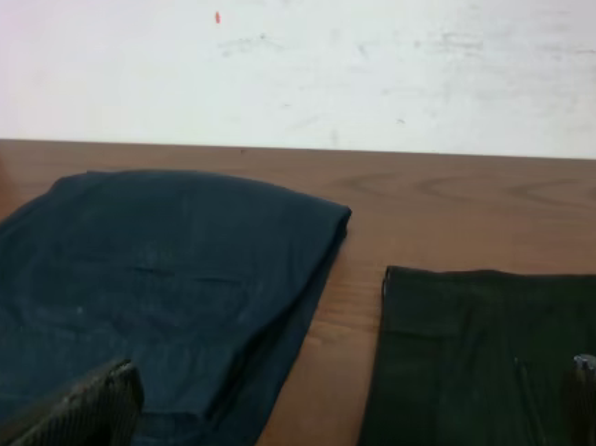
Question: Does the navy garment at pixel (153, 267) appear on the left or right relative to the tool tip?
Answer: Left

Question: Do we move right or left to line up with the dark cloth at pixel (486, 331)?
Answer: Right

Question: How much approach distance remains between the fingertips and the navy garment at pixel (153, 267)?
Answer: 0.199 m

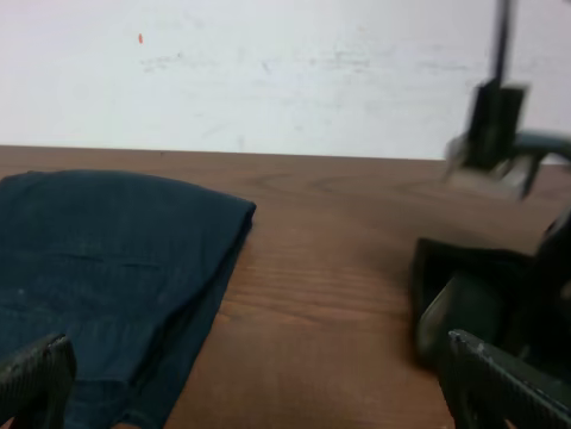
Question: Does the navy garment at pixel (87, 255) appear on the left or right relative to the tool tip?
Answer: Left

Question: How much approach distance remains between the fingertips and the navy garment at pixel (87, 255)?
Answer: 0.198 m

